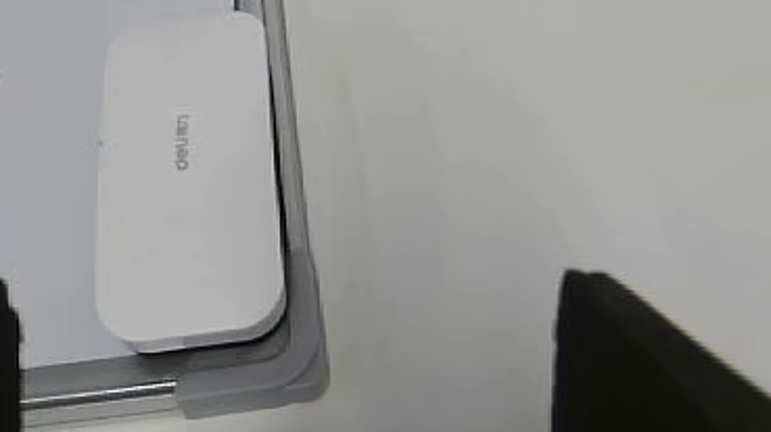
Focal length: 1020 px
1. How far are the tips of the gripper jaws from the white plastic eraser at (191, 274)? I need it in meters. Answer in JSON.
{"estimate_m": 0.206}
